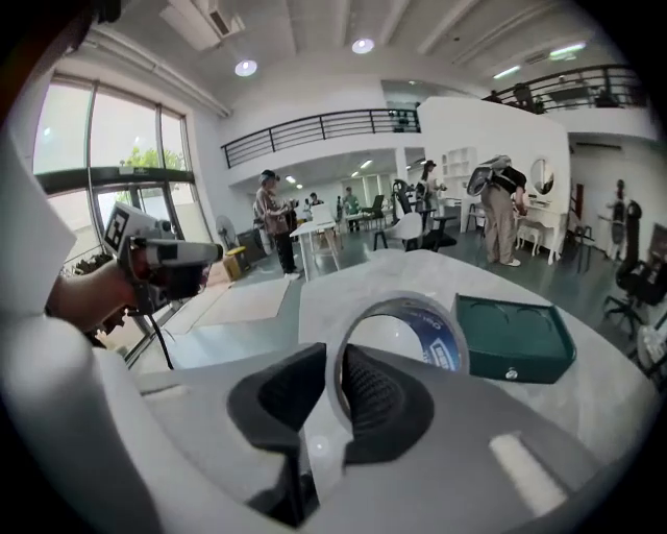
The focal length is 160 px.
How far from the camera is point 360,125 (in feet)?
13.167

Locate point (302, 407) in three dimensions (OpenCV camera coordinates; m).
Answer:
(-0.025, 0.107, 0.095)

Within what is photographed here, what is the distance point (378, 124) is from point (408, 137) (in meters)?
1.045

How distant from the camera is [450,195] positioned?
3.529 metres

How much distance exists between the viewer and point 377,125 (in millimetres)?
4045

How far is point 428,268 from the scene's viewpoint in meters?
0.628

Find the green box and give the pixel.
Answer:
(515, 339)

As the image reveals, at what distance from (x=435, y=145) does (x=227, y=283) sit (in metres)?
6.757

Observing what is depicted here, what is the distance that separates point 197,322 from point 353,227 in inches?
210.06

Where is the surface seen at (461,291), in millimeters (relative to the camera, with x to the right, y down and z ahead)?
(430, 83, 451)

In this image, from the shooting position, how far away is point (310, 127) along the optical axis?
3945 millimetres

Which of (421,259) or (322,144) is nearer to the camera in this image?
(421,259)

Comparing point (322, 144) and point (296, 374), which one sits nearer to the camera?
point (296, 374)

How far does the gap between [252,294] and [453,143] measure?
19.099ft

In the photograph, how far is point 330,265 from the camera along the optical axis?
3089 mm

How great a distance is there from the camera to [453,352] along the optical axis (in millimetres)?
98

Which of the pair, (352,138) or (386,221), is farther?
(386,221)

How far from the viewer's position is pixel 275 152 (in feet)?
13.644
